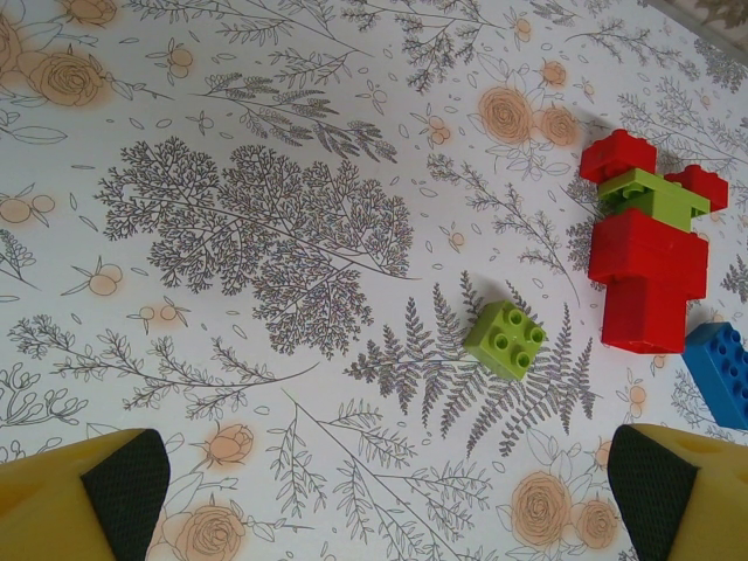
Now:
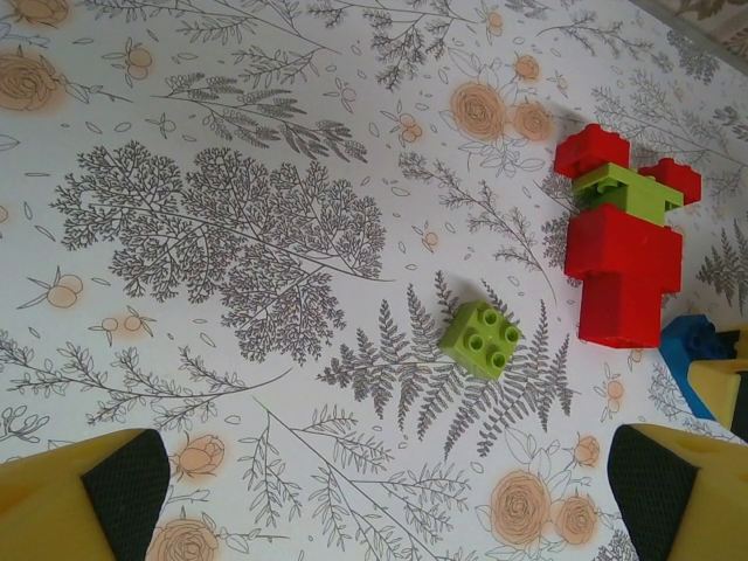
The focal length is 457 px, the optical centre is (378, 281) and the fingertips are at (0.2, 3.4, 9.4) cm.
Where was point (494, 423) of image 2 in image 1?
[517, 424]
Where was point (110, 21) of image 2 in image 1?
[154, 22]
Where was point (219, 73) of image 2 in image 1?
[256, 73]
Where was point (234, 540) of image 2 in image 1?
[260, 528]
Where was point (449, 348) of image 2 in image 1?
[474, 347]
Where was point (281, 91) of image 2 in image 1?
[314, 92]
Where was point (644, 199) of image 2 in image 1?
[670, 205]
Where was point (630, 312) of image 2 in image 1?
[654, 318]
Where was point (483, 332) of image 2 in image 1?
[509, 332]
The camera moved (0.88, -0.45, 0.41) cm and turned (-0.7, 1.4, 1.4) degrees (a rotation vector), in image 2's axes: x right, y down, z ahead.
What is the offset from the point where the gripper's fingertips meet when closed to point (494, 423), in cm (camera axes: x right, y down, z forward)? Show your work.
In image 1: (517, 424)
Lens distortion: small
Without the rotation = (517, 424) rotated by (0.7, -1.4, -1.4) degrees = (508, 414)
Parallax in x = 508 - 494 = 14 px
Pixels from centre = 508 - 378 = 130 px
Depth = (focal length * move right - pixels from centre * move ahead) / parallax = (457 * 0.88 - 130 * 0.41) / 14 = (402.16 - 53.3) / 14 = 348.86 / 14 = 24.9 cm
Right of the camera = (x - centre x) * depth / focal length = (494 - 378) * 24.9 / 457 = 6.3 cm
Down from the camera = (y - centre y) * depth / focal length = (423 - 281) * 24.9 / 457 = 7.7 cm
Offset = (right, down, depth) - fingertips = (6.3, 7.7, 24.9) - (0.2, 3.4, 9.4) = (6.1, 4.3, 15.5) cm
Between the fingers? no
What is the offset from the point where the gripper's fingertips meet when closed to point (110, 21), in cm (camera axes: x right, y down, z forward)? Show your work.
In image 1: (154, 22)
Lens distortion: small
Without the rotation = (154, 22) rotated by (0.7, -1.4, -1.4) degrees = (132, 17)
Parallax in x = 132 - 110 = 22 px
Pixels from centre = 132 - 378 = -246 px
Depth = (focal length * move right - pixels from centre * move ahead) / parallax = (457 * 0.88 - (-246) * 0.41) / 22 = (402.16 - (-100.86)) / 22 = 503.02 / 22 = 22.9 cm
Right of the camera ~ -13.6 cm
Down from the camera ~ -13.2 cm
Offset = (right, down, depth) - fingertips = (-13.6, -13.2, 22.9) - (0.2, 3.4, 9.4) = (-13.8, -16.6, 13.5) cm
Between the fingers? no
